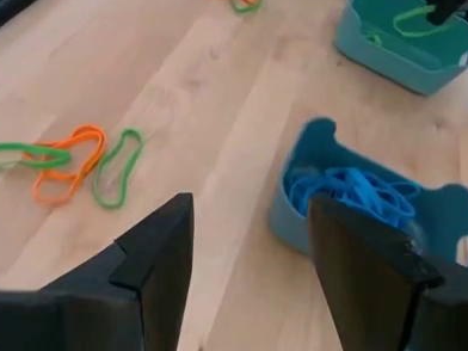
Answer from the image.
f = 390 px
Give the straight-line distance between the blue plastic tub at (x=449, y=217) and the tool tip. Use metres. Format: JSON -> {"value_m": 0.277}
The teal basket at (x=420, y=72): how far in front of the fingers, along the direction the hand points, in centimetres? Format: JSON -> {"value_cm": 34.0}
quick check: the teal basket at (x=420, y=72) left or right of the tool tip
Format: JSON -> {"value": "right"}
